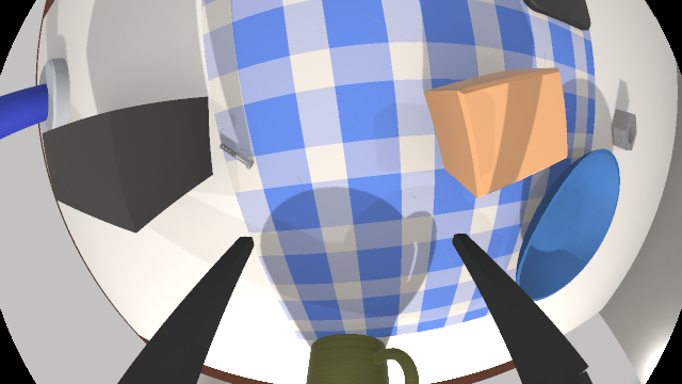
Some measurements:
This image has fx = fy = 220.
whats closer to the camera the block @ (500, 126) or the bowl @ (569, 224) Closer: the block
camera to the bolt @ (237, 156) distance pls Roughly 10.2 centimeters from the viewpoint.
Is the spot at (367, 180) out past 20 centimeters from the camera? no
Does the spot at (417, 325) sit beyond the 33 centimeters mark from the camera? no
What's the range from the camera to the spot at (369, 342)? 16.0 centimeters, roughly.
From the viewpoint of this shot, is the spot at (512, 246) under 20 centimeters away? yes
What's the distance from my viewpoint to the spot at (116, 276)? About 17.3 centimeters from the camera.
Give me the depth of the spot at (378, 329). 16.2 centimeters.
